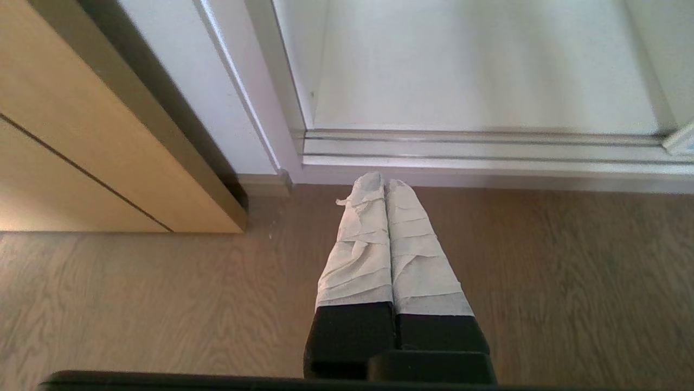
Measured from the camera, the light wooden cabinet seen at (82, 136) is 16.6 inches away.
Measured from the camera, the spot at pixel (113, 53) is 13.8 inches away.
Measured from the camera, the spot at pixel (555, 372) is 25.1 inches away.
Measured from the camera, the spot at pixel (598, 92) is 31.9 inches away.
